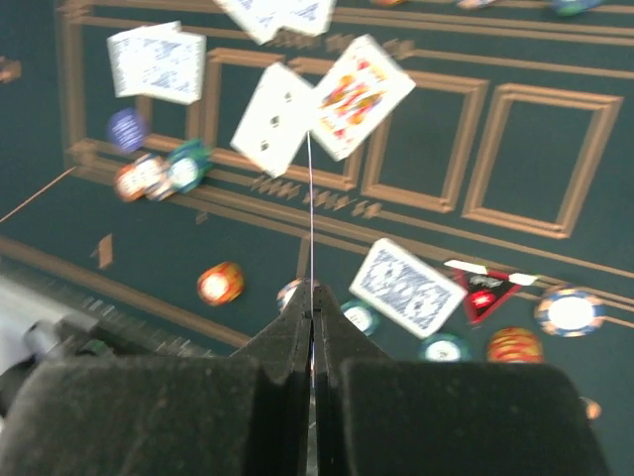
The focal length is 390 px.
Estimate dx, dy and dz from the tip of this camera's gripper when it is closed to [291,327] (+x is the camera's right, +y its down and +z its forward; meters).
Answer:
(-0.005, 0.002, -0.050)

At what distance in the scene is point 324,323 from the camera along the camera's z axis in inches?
4.00

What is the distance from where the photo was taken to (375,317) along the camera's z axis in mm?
388

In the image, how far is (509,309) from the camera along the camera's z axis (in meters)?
0.340

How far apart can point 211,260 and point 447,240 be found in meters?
0.266

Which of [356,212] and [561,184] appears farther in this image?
[356,212]

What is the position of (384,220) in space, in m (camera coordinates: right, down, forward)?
(0.063, -0.020, 0.364)

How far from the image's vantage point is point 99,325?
0.577 m

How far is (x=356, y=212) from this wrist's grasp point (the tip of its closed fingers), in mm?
232

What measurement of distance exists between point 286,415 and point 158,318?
20.43 inches

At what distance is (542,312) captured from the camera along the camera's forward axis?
313mm

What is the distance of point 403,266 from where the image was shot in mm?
365

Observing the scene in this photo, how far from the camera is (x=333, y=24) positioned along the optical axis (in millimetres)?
338

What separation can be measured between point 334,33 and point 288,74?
0.056m

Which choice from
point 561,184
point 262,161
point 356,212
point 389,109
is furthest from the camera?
point 262,161

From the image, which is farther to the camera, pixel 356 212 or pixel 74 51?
pixel 74 51

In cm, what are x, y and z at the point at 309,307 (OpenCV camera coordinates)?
(-0.2, 2.0, 11.7)

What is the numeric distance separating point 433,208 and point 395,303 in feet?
0.326

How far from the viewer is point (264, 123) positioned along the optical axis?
387 mm

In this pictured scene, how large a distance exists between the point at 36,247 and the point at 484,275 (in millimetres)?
624

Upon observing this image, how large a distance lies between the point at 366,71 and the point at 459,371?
13.55 inches

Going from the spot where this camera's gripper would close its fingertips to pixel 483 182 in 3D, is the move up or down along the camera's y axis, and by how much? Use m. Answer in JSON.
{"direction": "up", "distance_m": 0.069}

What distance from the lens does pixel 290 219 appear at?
403 millimetres

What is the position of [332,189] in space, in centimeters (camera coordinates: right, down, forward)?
(1.4, -5.0, 37.7)

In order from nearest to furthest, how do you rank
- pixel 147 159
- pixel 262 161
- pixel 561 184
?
pixel 561 184, pixel 262 161, pixel 147 159

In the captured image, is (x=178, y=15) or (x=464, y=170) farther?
(x=178, y=15)

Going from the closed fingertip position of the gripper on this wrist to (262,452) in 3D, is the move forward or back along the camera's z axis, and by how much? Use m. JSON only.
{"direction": "back", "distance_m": 0.108}
